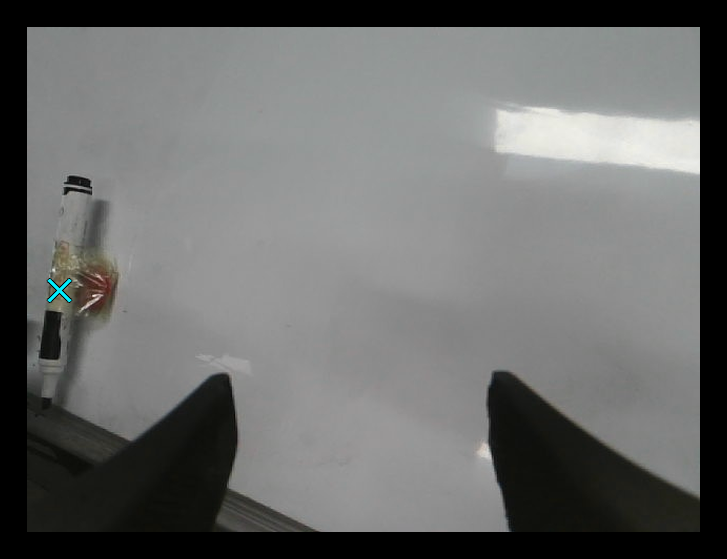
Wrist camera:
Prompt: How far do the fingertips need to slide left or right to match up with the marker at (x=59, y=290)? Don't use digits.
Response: left: seven inches

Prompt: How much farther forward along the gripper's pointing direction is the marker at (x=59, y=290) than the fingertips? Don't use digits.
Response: eight inches

